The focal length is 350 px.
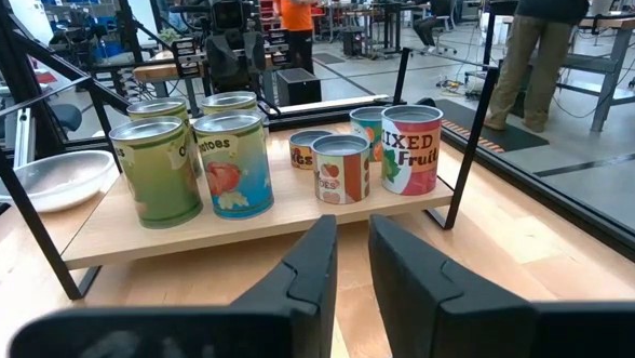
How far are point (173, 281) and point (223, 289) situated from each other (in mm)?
57

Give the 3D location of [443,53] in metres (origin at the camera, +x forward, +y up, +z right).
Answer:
(3.959, 1.443, 1.450)

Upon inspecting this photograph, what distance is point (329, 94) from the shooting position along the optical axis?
3.141 m

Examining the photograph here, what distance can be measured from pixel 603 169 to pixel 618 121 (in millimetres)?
956

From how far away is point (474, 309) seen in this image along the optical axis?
2.12 inches

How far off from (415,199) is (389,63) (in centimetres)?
417.6

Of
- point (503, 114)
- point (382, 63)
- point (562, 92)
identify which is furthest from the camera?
point (382, 63)

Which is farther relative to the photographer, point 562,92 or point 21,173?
point 562,92

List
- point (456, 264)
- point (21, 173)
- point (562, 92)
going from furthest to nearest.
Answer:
point (562, 92) > point (21, 173) > point (456, 264)

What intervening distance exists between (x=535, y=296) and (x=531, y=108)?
8.324 feet

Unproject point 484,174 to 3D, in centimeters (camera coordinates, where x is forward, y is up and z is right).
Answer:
(50.9, 0.6, 24.7)

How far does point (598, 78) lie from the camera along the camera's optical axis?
8.540 feet

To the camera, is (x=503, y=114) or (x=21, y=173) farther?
(x=503, y=114)

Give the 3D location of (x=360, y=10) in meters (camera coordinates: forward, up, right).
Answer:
(4.232, 2.067, 0.525)

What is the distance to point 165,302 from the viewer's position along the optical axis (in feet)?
1.098

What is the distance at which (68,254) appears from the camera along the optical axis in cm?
33.9

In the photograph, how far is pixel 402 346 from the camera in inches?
3.02

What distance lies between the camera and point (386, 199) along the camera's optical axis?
1.274 ft

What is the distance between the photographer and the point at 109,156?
0.563 metres

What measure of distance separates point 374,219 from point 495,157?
0.486 meters

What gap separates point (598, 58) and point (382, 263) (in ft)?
9.762

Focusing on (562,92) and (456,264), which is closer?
(456,264)

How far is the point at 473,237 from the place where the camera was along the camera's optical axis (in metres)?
0.383
